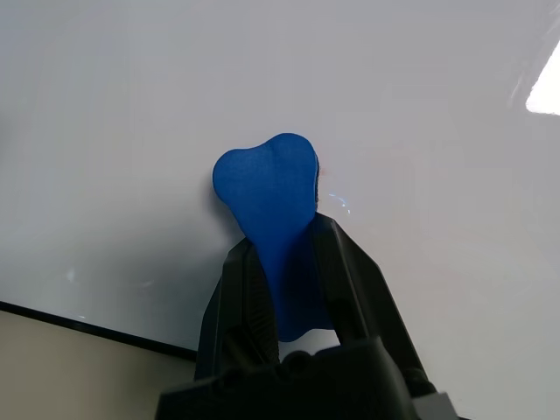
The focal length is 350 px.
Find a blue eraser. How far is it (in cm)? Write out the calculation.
Position in the image: (270, 200)
Edges: (256, 146), (317, 327)
Span in pixels = √((317 - 256)² + (327 - 146)²) = 191 px
Real span ≈ 7.2 cm
Depth = focal length · real span / span in pixels = 350 · 7.2 / 191 = 13.2 cm
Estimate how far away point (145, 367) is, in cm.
16.5
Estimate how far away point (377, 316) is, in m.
0.082
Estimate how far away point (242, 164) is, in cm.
12.6
